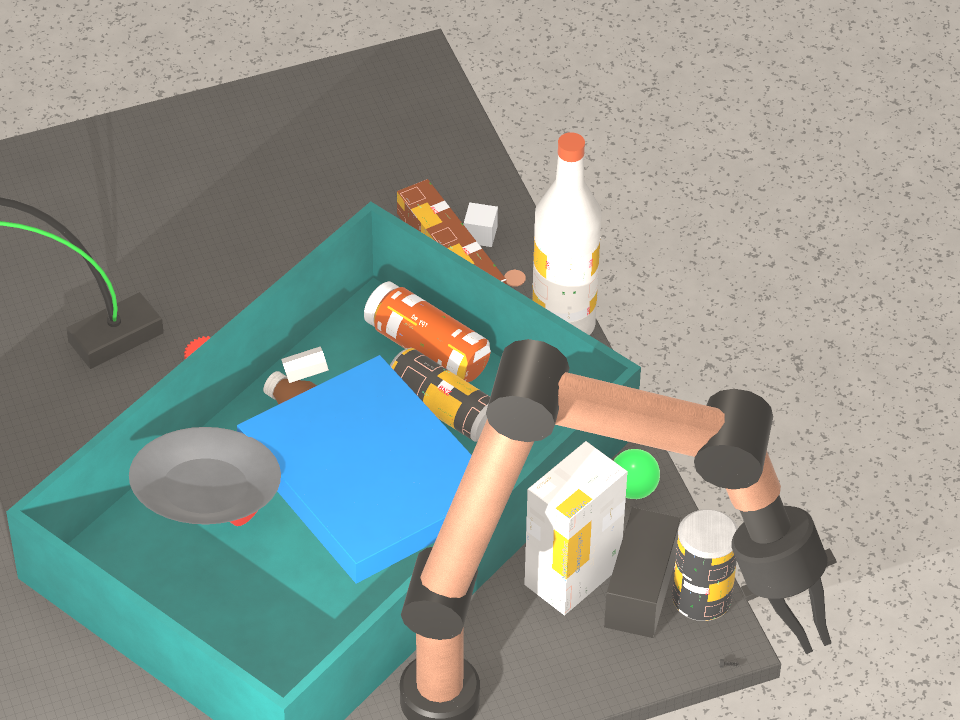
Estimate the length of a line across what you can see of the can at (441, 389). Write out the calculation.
Actual span: about 4.8 cm
Endpoints: (430, 408), (452, 373)
Span in the image = sqrt((452 - 430)^2 + (408 - 373)^2) = 41 px
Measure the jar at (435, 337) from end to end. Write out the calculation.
Actual span: about 15.9 cm
Endpoints: (370, 297), (484, 367)
Span in the image = sqrt((484 - 370)^2 + (367 - 297)^2) = 134 px
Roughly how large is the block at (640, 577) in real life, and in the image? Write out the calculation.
Actual span: about 13.5 cm
Endpoints: (625, 631), (658, 513)
Span in the image = sqrt((658 - 625)^2 + (631 - 513)^2) = 123 px
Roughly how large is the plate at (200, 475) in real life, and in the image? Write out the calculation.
Actual span: about 16.4 cm
Endpoints: (129, 475), (280, 475)
Span in the image = 280 - 129 = 151 px
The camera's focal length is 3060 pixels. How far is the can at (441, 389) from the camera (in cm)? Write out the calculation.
Depth = focal length * actual span / span in the image = 3060 * 4.8 / 41 = 358.2 cm
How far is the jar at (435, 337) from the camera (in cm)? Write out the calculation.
Depth = focal length * actual span / span in the image = 3060 * 15.9 / 134 = 363.1 cm
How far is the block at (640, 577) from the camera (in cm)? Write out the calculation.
Depth = focal length * actual span / span in the image = 3060 * 13.5 / 123 = 335.9 cm
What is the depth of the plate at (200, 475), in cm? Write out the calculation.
Depth = focal length * actual span / span in the image = 3060 * 16.4 / 151 = 332.3 cm
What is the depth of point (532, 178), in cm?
506.6
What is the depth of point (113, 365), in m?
3.587
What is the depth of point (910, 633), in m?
4.471
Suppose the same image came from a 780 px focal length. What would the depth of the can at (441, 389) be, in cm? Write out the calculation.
Depth = focal length * actual span / span in the image = 780 * 4.8 / 41 = 91.3 cm
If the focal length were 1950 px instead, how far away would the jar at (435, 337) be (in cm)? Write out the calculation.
Depth = focal length * actual span / span in the image = 1950 * 15.9 / 134 = 231.4 cm
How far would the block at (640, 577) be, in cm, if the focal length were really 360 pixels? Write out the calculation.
Depth = focal length * actual span / span in the image = 360 * 13.5 / 123 = 39.5 cm
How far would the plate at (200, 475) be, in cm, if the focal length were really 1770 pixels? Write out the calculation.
Depth = focal length * actual span / span in the image = 1770 * 16.4 / 151 = 192.2 cm
